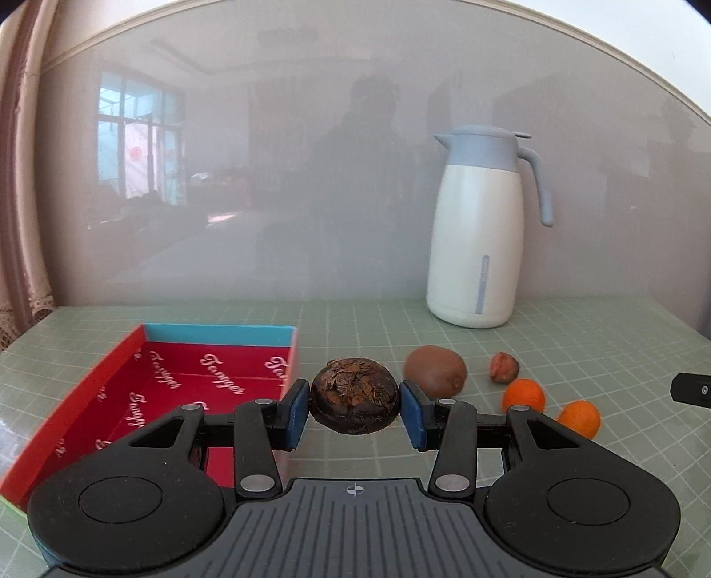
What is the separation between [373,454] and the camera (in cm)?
22.7

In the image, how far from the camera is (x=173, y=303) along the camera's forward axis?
508 millimetres

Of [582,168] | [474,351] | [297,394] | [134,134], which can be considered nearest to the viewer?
[297,394]

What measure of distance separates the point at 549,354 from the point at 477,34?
49.7 centimetres

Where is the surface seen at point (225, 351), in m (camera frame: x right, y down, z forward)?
(-0.124, 0.041, 0.296)

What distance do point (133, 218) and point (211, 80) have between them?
0.849 ft

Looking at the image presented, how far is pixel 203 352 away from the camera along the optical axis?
296 millimetres

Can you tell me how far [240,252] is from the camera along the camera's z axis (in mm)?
487

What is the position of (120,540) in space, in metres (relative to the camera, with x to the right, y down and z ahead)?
(-0.041, 0.040, 0.035)

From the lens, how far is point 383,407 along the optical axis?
124 millimetres

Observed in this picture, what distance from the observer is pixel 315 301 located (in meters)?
0.490

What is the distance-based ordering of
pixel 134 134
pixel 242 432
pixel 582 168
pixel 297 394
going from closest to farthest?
pixel 242 432
pixel 297 394
pixel 134 134
pixel 582 168

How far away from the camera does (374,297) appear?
523 mm

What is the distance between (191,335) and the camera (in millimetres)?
290

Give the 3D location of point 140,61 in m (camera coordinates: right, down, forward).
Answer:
(-0.366, -0.418, 0.353)

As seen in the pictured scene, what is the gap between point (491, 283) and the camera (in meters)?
0.387

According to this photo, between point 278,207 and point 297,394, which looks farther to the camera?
point 278,207

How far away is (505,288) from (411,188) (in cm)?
20.0

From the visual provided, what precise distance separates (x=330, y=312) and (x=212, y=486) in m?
0.399

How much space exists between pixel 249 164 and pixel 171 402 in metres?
0.348

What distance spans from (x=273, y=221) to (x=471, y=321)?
313 mm

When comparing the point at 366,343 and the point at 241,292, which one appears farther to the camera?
the point at 241,292

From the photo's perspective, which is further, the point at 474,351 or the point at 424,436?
the point at 474,351
